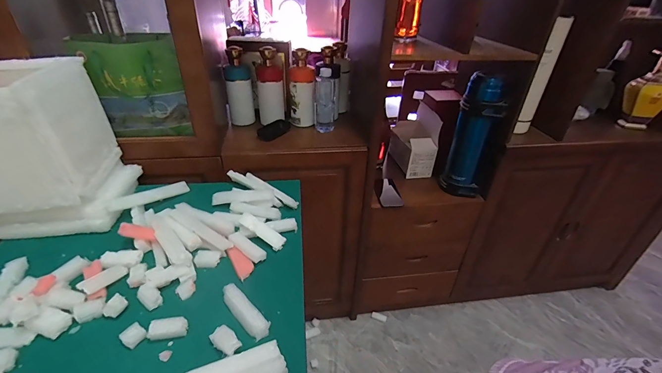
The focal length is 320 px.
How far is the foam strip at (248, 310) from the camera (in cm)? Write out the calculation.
Endpoints: (223, 287), (267, 336)
True size ≈ 10.4 cm
Apparent size = √((267 - 223)² + (336 - 287)²) = 66 px
Depth = focal length · true size / apparent size = 320 · 10.4 / 66 = 50.4 cm
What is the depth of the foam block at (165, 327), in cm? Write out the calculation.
Endpoints: (147, 331), (188, 325)
True size ≈ 6.2 cm
Apparent size = √((188 - 147)² + (331 - 325)²) = 41 px
Depth = focal length · true size / apparent size = 320 · 6.2 / 41 = 48.4 cm
